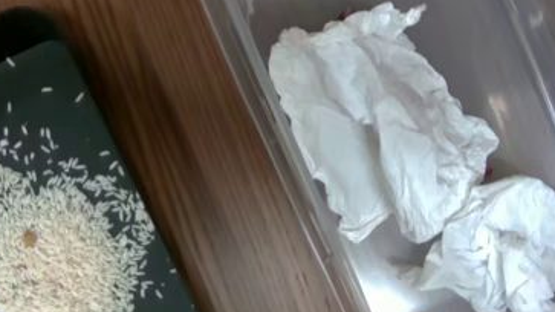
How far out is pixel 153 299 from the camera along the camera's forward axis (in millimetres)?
317

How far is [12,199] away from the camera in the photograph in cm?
30.9

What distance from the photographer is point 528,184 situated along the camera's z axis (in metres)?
0.302

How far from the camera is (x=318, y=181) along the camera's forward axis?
1.039 ft

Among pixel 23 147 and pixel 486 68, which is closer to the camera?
pixel 23 147

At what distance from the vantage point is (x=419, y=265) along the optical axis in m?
0.327

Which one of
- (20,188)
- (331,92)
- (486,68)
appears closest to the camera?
(331,92)

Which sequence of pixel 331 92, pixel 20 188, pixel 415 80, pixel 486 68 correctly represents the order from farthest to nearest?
pixel 486 68 → pixel 20 188 → pixel 415 80 → pixel 331 92

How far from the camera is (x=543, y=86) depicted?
1.099ft

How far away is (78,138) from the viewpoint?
312mm

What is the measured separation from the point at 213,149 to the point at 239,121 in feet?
0.080

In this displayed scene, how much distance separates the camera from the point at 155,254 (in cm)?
31.6

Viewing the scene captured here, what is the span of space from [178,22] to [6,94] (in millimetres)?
119

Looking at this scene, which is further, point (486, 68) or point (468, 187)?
point (486, 68)

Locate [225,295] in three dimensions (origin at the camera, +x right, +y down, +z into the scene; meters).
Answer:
(-0.034, 0.092, 0.324)

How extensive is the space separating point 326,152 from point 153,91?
0.389ft

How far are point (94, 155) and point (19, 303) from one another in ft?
0.355

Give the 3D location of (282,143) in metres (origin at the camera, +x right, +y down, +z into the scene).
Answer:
(0.003, -0.008, 0.323)

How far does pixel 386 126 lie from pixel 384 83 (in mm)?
21

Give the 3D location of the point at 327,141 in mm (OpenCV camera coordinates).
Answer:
(28, -8, 287)

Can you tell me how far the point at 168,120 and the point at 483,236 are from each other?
207mm

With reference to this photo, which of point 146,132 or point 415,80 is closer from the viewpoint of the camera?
point 415,80

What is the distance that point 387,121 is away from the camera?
249mm
